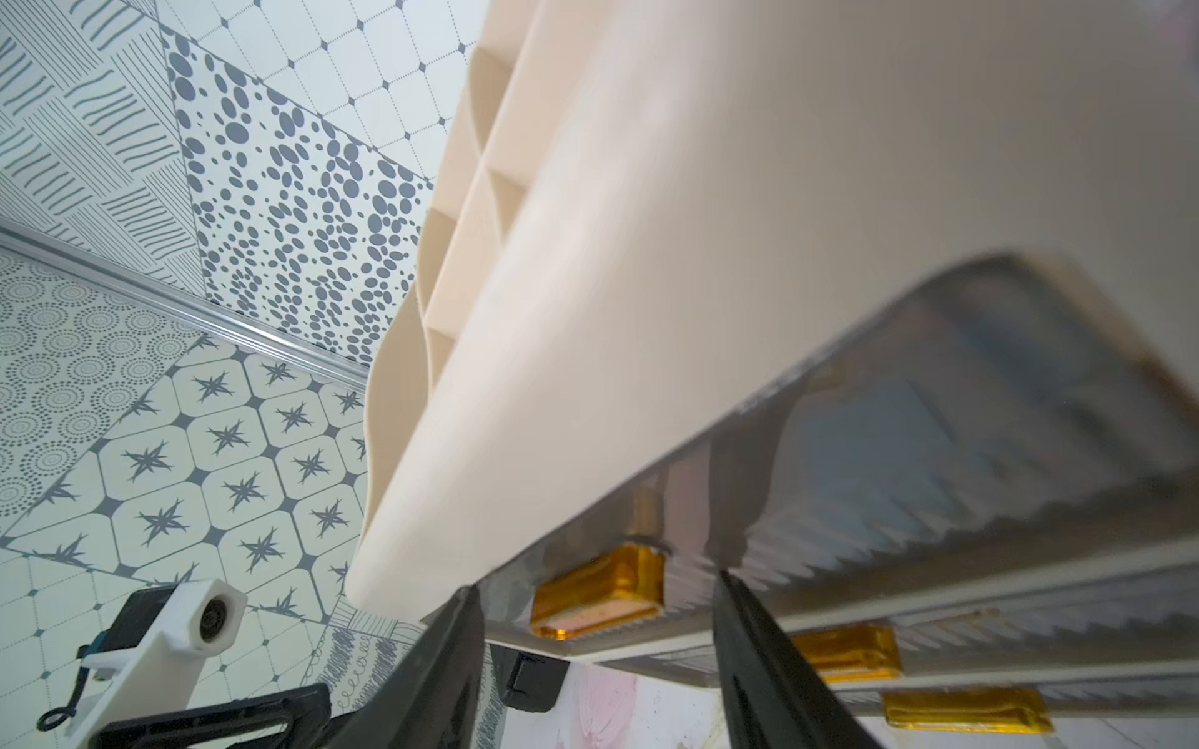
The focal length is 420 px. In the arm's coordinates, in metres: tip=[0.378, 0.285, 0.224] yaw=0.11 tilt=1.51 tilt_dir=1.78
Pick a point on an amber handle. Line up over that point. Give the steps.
Amber handle: at (601, 593)
Where the gripper would land: (596, 605)
Error right in the picture ≈ 0.011 m
Error up in the picture ≈ -0.004 m
Picture right, in the arm's axes = (cos(yaw), sin(yaw)) = (cos(0.11), sin(0.11)) = (0.994, 0.110)
Picture up, in the arm's axes = (-sin(yaw), cos(yaw)) = (-0.110, 0.994)
Move = error right · picture right + error up · picture up = 0.011 · (0.994, 0.110) + (-0.004) · (-0.110, 0.994) = (0.011, -0.003) m
New position = tip + move = (0.378, 0.285) + (0.011, -0.003) = (0.389, 0.282) m
Length of the move = √(0.011² + (-0.003)²) = 0.011 m
Lined up to begin with (within 0.02 m)? 0.011 < 0.02, so yes
